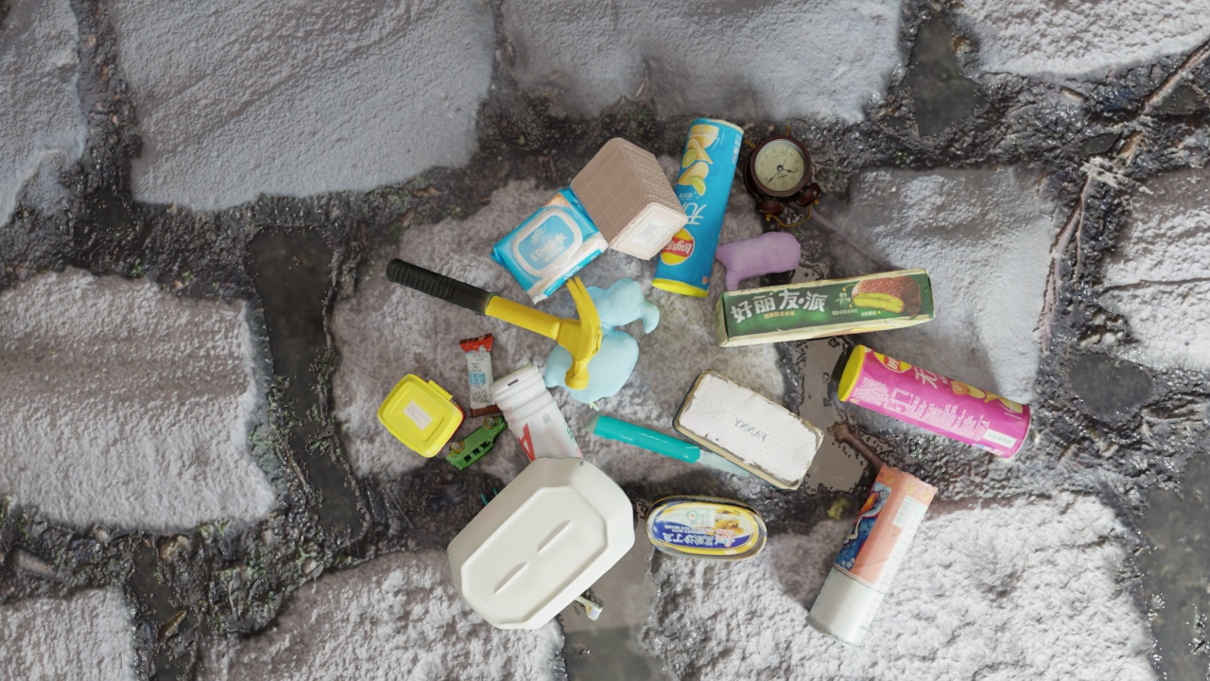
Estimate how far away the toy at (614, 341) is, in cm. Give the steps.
Opposite edges: (637, 281), (571, 396)
Physical size ≈ 16.7 cm
Size in the image = sqrt((637 - 571)^2 + (396 - 281)^2) = 133 px
Focal length ≈ 870 px
Depth = focal length * physical size / size in the image = 870 * 16.7 / 133 = 109.2 cm
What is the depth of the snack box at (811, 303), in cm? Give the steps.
Opposite edges: (715, 320), (933, 294)
Physical size ≈ 26.2 cm
Size in the image = sqrt((933 - 715)^2 + (320 - 294)^2) = 220 px
Depth = focal length * physical size / size in the image = 870 * 26.2 / 220 = 103.6 cm
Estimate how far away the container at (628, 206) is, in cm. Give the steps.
Opposite edges: (599, 150), (662, 249)
Physical size ≈ 14.1 cm
Size in the image = sqrt((662 - 599)^2 + (249 - 150)^2) = 117 px
Depth = focal length * physical size / size in the image = 870 * 14.1 / 117 = 104.8 cm
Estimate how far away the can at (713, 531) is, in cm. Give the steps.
Opposite edges: (646, 523), (767, 531)
Physical size ≈ 14.9 cm
Size in the image = sqrt((767 - 646)^2 + (531 - 523)^2) = 121 px
Depth = focal length * physical size / size in the image = 870 * 14.9 / 121 = 107.1 cm
